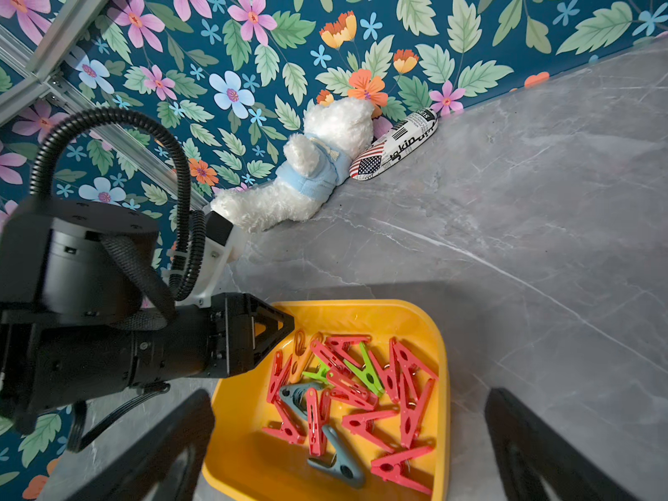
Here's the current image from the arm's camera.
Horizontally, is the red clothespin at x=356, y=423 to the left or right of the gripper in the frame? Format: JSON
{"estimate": "right"}
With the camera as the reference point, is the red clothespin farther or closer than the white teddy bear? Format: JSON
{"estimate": "closer"}
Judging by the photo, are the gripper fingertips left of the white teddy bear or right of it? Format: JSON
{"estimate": "right"}
